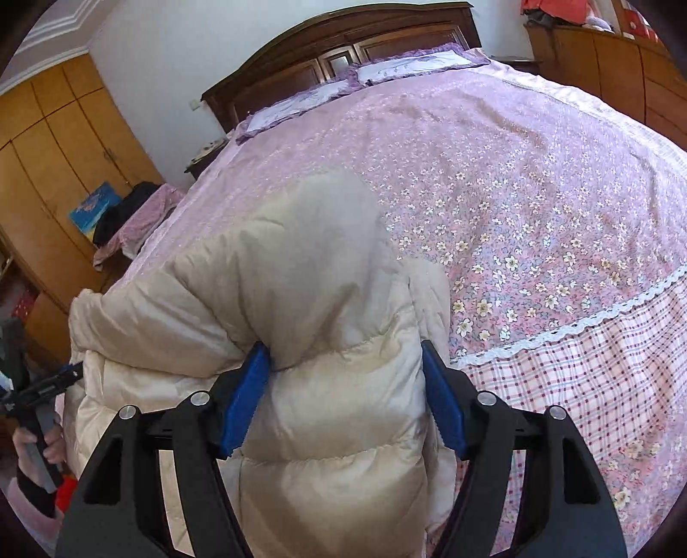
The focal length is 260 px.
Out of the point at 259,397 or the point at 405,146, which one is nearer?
the point at 259,397

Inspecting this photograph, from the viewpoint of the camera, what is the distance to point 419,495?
0.264 feet

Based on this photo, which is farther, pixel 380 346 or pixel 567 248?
pixel 567 248

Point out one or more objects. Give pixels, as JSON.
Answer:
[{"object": "dark headboard", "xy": [344, 47]}, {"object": "wardrobe", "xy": [52, 142]}, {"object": "lace band", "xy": [580, 326]}]

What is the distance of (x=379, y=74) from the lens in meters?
1.074

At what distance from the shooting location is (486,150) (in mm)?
283

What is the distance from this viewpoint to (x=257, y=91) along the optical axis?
4.695ft

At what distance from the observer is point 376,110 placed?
61.7cm

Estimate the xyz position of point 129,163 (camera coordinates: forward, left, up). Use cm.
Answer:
(158.9, 185.0, 102.6)

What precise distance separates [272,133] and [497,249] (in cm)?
113.5

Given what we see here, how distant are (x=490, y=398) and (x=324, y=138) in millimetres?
652

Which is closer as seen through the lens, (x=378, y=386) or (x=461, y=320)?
(x=378, y=386)

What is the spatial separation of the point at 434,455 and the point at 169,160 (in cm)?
265.8

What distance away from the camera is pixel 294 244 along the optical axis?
9.9 cm

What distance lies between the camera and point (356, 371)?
10.1cm

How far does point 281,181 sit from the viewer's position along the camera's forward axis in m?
0.485

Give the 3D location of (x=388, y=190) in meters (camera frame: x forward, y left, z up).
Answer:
(0.303, -0.058, 0.109)

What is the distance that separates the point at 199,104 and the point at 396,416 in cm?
233.0
